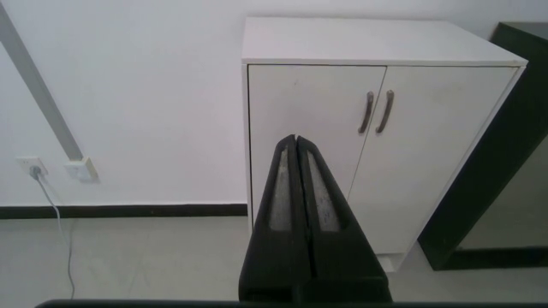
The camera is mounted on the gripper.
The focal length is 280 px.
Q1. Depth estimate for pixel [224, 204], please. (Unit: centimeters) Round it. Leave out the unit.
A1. 106

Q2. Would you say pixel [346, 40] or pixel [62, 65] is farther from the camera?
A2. pixel [62, 65]

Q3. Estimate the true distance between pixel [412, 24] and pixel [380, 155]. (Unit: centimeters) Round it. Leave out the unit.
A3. 32

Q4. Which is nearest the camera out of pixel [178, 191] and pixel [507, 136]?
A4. pixel [507, 136]

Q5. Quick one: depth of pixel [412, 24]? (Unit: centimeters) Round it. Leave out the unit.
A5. 64

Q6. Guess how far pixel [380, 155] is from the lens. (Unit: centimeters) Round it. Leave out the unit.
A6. 60

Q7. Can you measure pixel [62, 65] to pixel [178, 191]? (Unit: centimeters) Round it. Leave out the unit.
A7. 51

